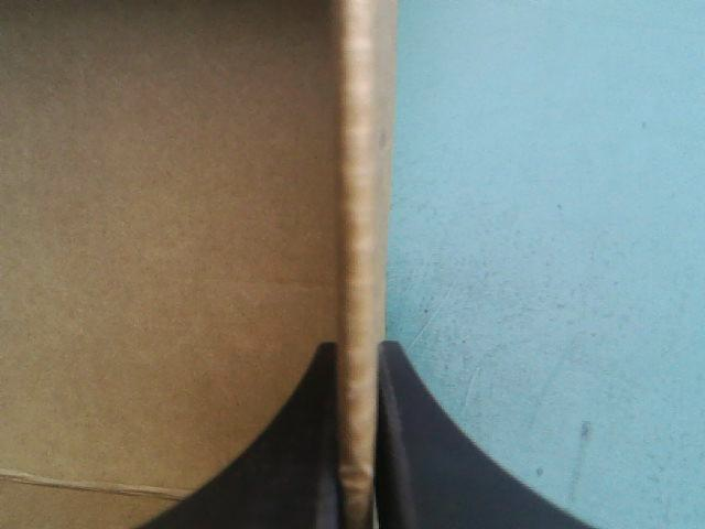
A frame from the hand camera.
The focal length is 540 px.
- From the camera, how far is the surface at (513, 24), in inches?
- That's 17.0 inches.
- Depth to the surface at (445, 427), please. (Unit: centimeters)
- It's roughly 8.4 centimeters from the lens.
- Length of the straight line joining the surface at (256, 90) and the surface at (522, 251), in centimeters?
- 26.3 centimeters
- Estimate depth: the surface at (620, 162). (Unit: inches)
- Maybe 15.2 inches.
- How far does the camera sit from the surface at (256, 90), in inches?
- 6.3 inches or so.
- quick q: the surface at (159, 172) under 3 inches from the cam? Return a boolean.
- false
